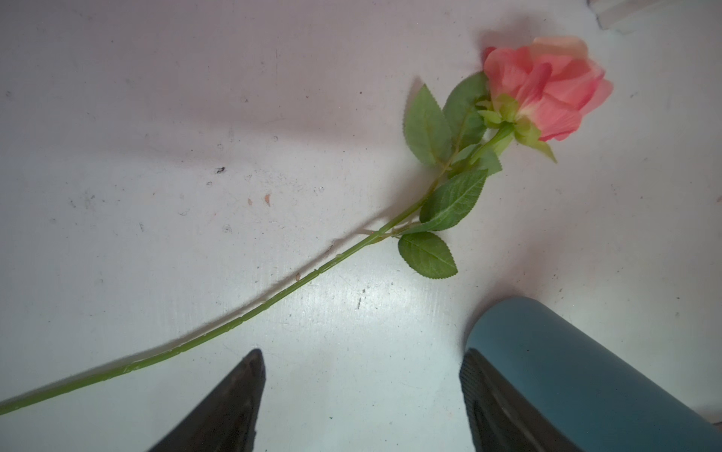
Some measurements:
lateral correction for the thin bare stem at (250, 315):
left
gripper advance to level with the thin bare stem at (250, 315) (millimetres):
84
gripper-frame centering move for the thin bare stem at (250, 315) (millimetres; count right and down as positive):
[-88, 63]
